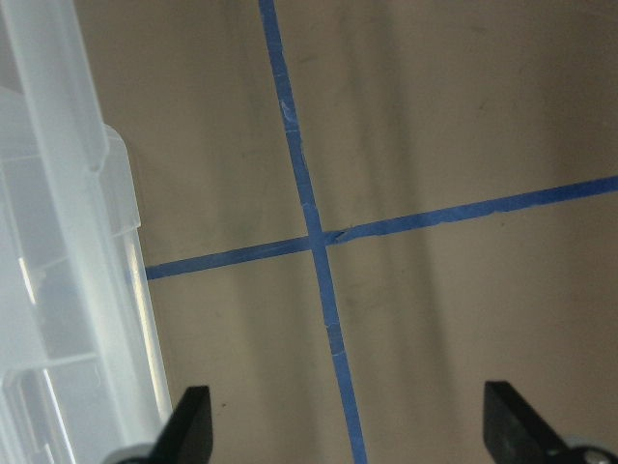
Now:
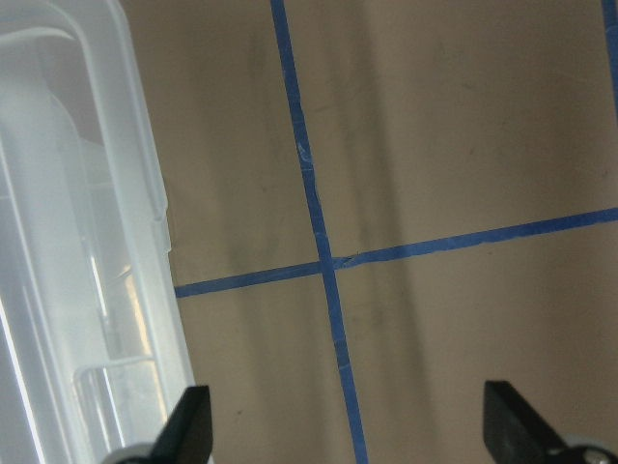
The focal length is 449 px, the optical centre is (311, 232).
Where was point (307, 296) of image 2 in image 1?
[295, 275]
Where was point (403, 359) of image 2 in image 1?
[404, 344]
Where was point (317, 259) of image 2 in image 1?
[305, 234]
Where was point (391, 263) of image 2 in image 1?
[390, 237]
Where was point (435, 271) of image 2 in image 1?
[440, 245]
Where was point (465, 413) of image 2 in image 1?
[475, 404]
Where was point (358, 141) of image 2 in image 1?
[350, 97]
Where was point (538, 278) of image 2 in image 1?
[558, 252]
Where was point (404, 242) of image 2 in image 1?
[404, 212]
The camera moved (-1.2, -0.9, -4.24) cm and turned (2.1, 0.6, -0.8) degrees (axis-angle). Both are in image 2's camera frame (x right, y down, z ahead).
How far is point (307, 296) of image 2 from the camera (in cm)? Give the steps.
Same point in image 1: (295, 275)
Lens distortion: small
With the camera's turn undone = (295, 275) rotated by (-2.1, -0.6, 0.8) degrees = (289, 291)
Shift in x = 289 − 307 = -18 px
Pixels from centre = 289 − 311 = -22 px
Depth = (focal length × move right − pixels from centre × move ahead) ÷ shift = (449 × (-1.2) − (-22) × (-4.24)) ÷ (-18) = (-538.8 − 93.28) ÷ (-18) = -632.08 ÷ (-18) = 35.1 cm
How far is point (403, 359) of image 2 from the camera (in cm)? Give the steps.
Same point in image 1: (404, 344)
Lens distortion: small
With the camera's turn undone = (404, 344) rotated by (-2.1, -0.6, 0.8) degrees = (398, 363)
Shift in x = 398 − 403 = -5 px, too small to triangulate
Estimated depth ≈ 36.0 cm
